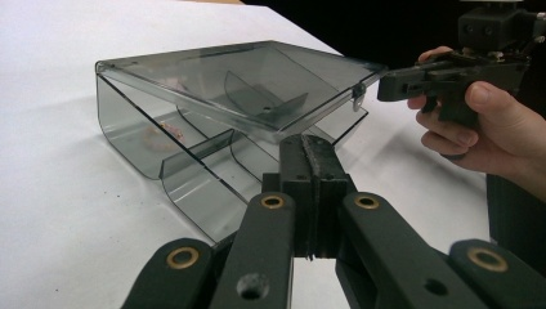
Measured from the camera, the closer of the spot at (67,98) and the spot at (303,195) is the spot at (303,195).
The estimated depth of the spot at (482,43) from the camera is 249mm.
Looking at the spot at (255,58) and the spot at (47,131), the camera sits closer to the spot at (47,131).
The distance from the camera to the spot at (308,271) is 167mm.
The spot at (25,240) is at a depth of 124mm.
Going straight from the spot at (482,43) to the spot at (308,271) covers 251mm.
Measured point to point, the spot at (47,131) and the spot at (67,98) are 37mm apart.
